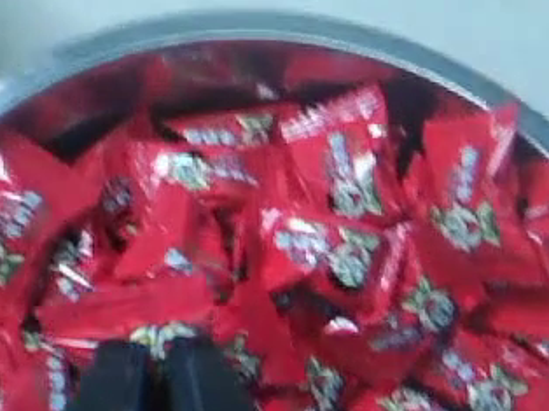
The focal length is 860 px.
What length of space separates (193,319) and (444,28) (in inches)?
5.15

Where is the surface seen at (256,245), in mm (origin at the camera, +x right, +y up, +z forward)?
(-5, -10, 225)

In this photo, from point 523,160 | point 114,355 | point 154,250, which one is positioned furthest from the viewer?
point 523,160

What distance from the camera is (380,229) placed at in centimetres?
22.7

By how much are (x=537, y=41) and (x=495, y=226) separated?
92 mm

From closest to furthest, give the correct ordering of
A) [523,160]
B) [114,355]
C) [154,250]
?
[114,355]
[154,250]
[523,160]

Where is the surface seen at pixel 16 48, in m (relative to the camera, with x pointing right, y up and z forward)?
(-0.079, 0.049, 0.257)

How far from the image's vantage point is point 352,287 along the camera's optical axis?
0.220 m

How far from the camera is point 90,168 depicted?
0.765 ft

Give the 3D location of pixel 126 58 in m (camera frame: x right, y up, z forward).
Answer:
(-0.039, 0.039, 0.225)

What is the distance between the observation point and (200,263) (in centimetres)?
21.3

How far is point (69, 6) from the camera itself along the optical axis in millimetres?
263

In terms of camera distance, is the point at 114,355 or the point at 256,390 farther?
the point at 256,390

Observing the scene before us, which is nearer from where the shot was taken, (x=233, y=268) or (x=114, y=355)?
(x=114, y=355)

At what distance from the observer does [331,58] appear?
24.0 cm

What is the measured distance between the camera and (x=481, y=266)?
229mm

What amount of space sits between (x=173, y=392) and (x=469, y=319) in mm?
154

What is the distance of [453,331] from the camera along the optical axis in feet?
0.769

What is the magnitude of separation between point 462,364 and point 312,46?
0.302ft

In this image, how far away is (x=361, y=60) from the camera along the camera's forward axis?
0.782ft

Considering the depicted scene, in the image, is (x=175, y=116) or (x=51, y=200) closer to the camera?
(x=51, y=200)

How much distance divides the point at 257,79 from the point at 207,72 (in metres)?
0.016

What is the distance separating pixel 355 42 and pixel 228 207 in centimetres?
5.7
